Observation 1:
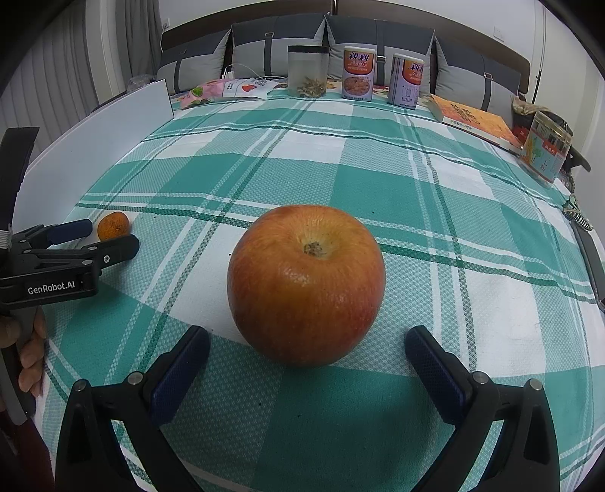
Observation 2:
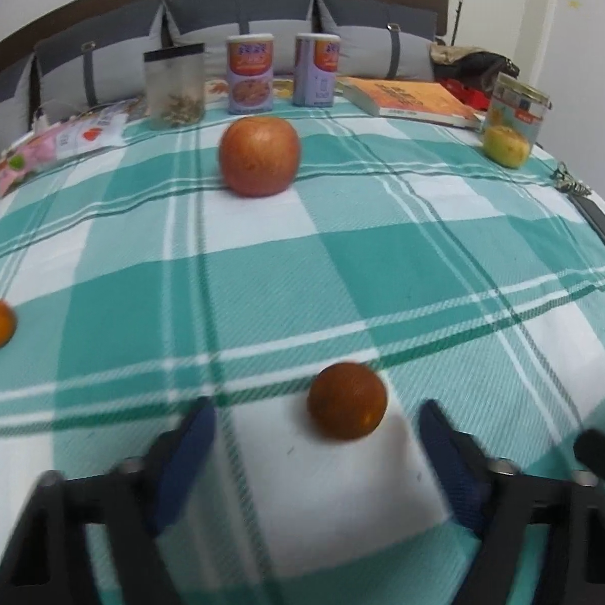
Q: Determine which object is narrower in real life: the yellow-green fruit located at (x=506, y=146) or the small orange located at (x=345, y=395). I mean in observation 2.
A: The small orange
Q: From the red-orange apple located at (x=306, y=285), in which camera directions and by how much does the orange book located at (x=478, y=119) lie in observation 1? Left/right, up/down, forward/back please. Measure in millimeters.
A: 370 mm to the right, 308 mm up, 255 mm forward
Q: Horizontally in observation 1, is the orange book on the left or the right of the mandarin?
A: Right
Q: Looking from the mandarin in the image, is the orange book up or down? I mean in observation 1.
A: Up
